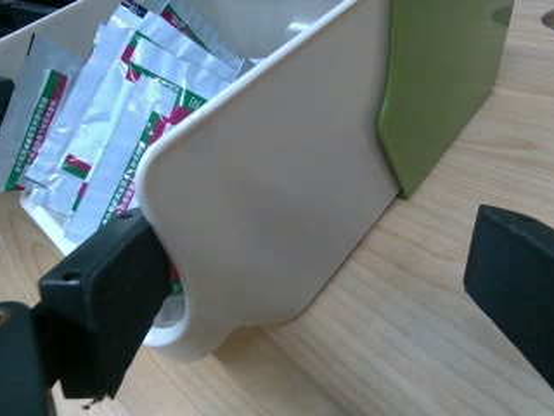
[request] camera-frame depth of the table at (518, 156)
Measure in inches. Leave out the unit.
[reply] 8.1
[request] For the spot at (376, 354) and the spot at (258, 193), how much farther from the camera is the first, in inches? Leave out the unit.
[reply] 1.9
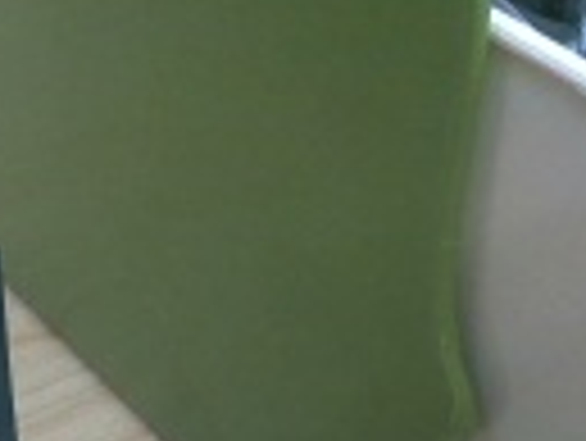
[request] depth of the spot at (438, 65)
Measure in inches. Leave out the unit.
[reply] 4.0
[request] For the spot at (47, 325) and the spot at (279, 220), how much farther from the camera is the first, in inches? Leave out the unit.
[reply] 3.2
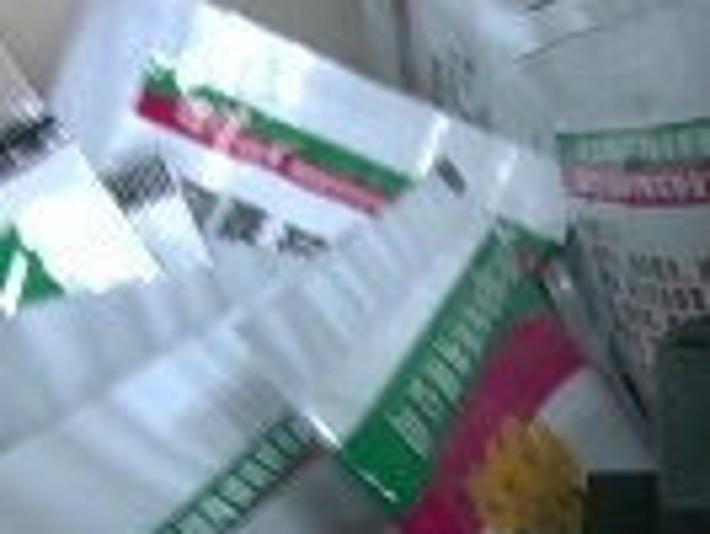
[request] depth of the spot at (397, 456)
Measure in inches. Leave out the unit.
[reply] 3.5
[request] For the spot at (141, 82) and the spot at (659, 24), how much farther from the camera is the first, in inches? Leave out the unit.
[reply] 2.0
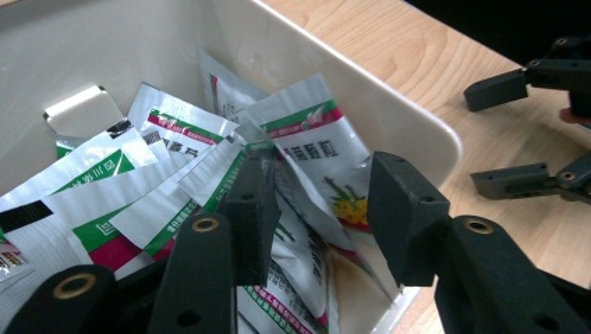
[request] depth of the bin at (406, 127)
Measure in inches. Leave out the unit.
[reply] 3.7
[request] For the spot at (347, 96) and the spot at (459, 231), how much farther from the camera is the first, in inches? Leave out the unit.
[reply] 1.5
